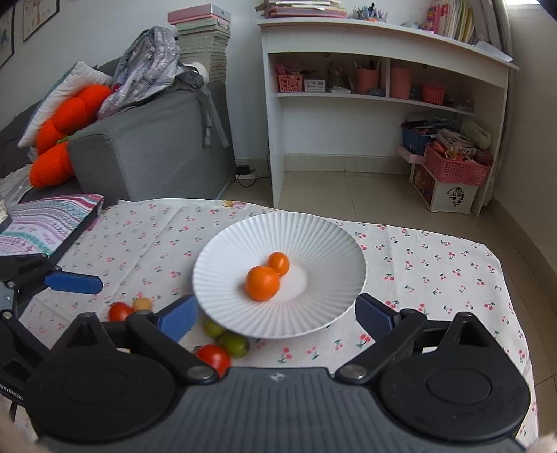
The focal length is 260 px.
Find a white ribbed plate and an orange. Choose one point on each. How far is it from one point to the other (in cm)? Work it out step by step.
White ribbed plate: at (323, 282), depth ≈ 31.1 cm
Orange: at (261, 279), depth ≈ 29.3 cm
Offset across the image ≈ 7.5 cm
Depth offset = 31.1 − 29.3 = 1.8 cm
Straight-line distance = √(offset across the image² + depth offset²) = √(7.5² + 1.8²) = 7.7 cm
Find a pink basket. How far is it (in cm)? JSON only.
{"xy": [453, 172], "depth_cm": 85.8}
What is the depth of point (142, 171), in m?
0.562
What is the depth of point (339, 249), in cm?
33.5
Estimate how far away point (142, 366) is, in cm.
5.3
